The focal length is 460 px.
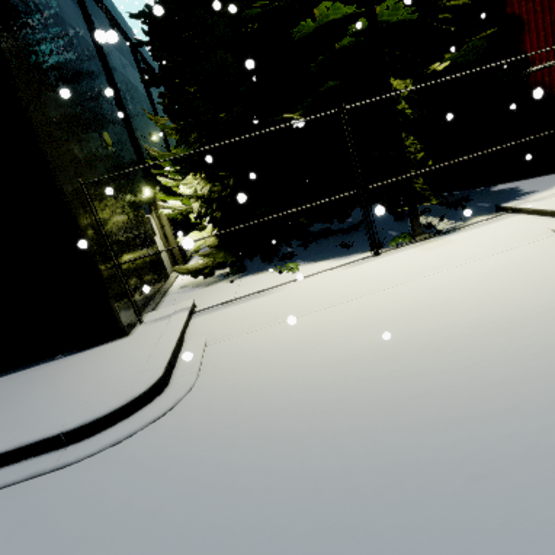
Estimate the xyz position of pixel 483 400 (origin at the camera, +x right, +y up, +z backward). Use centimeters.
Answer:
(181, -108, -384)

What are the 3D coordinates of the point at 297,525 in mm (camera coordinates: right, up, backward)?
(144, -1751, -3115)

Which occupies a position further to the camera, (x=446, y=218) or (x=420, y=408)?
(x=446, y=218)

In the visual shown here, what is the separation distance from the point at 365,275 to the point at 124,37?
67.8ft

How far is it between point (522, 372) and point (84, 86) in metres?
13.3

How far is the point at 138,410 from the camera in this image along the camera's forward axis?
587 cm

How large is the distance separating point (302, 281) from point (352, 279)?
4.67ft

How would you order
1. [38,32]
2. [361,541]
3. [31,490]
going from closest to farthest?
[361,541] < [31,490] < [38,32]

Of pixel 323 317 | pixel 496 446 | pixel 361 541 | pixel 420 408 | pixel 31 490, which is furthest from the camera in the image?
pixel 323 317

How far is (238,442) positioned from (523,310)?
367 centimetres

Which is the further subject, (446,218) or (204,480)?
(446,218)

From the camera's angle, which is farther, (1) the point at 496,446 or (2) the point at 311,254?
(2) the point at 311,254

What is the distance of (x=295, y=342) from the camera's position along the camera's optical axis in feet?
22.1

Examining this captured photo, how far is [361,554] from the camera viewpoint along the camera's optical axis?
2.69 m

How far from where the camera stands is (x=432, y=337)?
541cm

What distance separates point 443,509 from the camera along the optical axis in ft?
9.26

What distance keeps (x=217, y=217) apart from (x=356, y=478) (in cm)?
1117

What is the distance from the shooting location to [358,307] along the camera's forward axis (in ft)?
24.3

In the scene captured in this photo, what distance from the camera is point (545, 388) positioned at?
12.2ft

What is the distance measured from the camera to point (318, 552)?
2.81m

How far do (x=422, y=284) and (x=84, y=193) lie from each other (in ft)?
21.1

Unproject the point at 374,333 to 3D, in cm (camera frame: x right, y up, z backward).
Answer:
(132, -78, -612)

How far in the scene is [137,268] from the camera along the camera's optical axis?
40.3 feet
